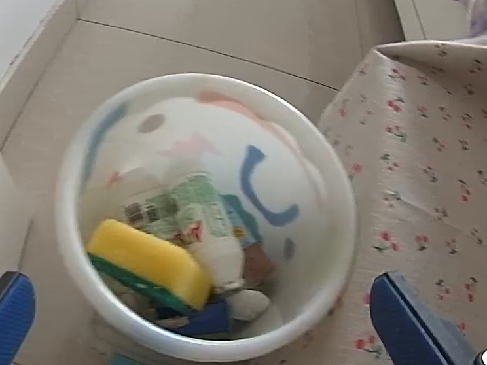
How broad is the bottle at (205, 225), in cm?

Around 4 centimetres.

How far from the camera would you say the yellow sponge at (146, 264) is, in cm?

Around 22 centimetres.

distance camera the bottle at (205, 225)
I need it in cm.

Around 29 centimetres.

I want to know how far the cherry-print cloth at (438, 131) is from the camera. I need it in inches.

Around 11 inches.

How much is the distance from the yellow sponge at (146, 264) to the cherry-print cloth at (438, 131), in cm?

Around 25 centimetres.

